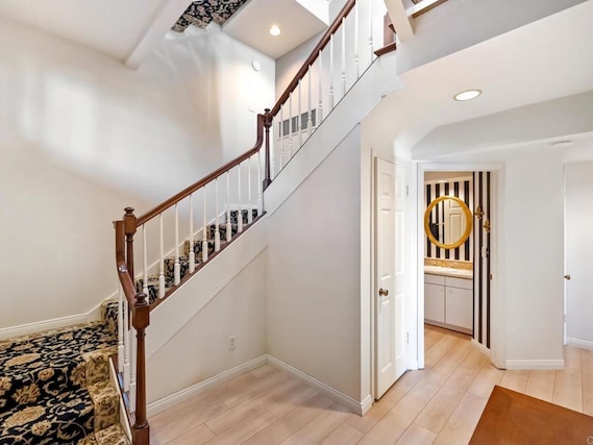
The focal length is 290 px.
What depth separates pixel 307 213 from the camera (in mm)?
2601

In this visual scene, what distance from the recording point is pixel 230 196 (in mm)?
3773

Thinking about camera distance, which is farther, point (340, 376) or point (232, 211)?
point (232, 211)

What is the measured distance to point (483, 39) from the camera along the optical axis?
1.46m

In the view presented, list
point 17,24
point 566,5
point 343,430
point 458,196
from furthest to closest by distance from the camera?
point 458,196, point 17,24, point 343,430, point 566,5

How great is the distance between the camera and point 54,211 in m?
2.55

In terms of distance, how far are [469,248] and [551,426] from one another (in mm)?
3303

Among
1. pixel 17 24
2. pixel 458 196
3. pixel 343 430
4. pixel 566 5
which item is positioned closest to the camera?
pixel 566 5

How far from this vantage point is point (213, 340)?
100.0 inches

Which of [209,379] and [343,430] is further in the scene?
[209,379]

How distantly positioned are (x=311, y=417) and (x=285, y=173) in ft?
6.79

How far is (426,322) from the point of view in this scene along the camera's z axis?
417 cm

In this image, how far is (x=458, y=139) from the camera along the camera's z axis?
267 cm

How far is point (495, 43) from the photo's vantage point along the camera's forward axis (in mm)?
1466

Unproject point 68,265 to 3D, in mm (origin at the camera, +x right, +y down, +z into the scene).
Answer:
(-2124, 397, 2619)

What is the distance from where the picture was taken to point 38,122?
249 centimetres

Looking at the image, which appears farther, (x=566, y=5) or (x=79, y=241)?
(x=79, y=241)

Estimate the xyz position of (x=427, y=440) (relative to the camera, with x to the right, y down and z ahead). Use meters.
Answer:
(0.88, 1.46, 1.95)

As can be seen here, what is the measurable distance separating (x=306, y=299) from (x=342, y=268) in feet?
1.67

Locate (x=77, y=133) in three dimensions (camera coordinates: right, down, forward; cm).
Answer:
(-208, -84, 268)

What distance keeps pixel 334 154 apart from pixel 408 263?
136cm

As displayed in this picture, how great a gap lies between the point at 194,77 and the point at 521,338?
15.1ft

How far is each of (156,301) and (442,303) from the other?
356 cm
